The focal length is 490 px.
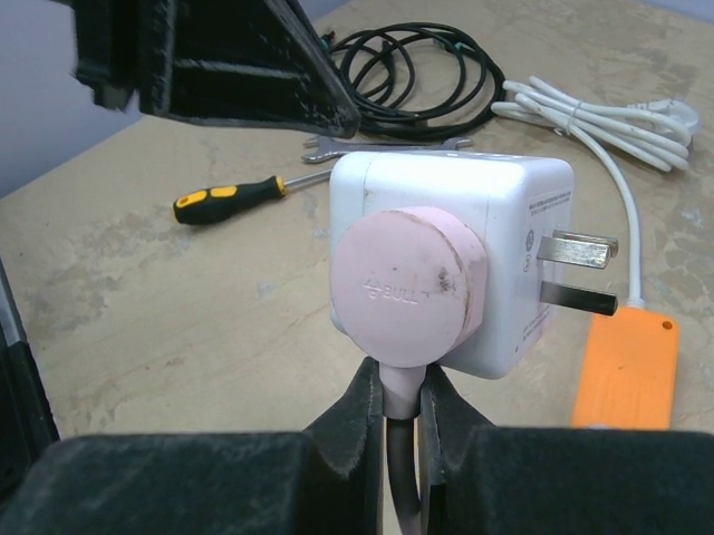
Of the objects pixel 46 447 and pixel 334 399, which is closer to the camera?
pixel 334 399

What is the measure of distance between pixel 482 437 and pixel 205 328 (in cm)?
38.8

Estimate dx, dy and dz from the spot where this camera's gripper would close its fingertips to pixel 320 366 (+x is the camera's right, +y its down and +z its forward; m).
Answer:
(-0.039, 0.043, 0.204)

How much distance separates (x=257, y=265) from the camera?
0.423 metres

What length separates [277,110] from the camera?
20.3 cm

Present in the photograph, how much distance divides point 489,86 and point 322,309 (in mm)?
295

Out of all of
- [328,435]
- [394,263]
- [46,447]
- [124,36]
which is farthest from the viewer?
[46,447]

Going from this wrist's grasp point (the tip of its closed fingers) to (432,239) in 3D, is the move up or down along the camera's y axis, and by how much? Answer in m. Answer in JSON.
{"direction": "up", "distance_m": 0.034}

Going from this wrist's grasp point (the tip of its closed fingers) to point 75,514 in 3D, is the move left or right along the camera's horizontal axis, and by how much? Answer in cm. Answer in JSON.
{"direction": "left", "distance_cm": 3.2}

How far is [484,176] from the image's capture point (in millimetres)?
111

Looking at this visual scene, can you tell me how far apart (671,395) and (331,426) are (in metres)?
0.242

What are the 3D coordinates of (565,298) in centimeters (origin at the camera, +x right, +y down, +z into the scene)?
(5.8, 0.9, 13.0)

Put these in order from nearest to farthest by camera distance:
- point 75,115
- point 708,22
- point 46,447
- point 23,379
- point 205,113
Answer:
point 205,113 → point 46,447 → point 23,379 → point 708,22 → point 75,115

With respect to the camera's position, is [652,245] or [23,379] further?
[23,379]

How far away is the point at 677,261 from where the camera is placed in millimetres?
324

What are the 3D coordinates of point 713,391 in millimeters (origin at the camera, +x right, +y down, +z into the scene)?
(216, 76, 269)

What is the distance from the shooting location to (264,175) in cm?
49.1

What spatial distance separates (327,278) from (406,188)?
0.282 metres

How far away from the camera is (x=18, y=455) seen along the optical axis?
0.359 m

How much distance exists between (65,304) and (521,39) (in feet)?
1.745

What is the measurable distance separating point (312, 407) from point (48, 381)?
8.87 inches

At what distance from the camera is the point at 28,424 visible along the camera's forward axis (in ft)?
1.250

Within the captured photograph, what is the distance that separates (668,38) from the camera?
471mm

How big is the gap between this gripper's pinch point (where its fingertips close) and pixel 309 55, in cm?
12.4

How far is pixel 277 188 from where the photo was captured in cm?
45.5

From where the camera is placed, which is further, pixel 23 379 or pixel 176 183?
pixel 176 183

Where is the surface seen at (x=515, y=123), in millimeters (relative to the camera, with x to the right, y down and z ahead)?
(152, -138, 450)
